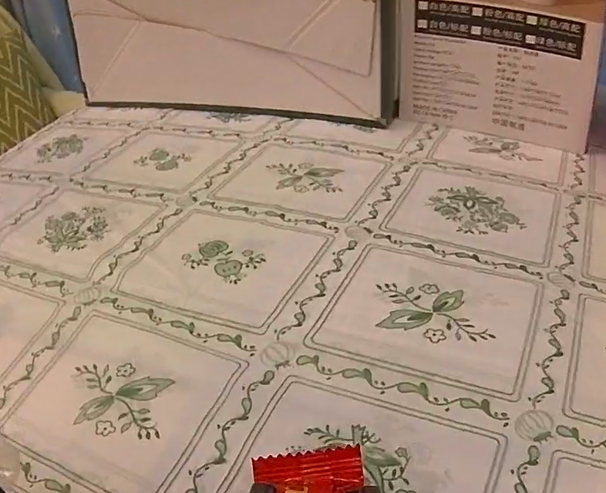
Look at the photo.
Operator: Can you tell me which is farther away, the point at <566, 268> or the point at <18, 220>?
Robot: Farther: the point at <18, 220>
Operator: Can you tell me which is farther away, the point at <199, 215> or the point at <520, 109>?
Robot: Farther: the point at <520, 109>
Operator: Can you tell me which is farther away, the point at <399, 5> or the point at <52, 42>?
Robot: Farther: the point at <52, 42>
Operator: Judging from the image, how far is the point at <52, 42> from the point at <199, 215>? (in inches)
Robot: That's roughly 43.4 in.
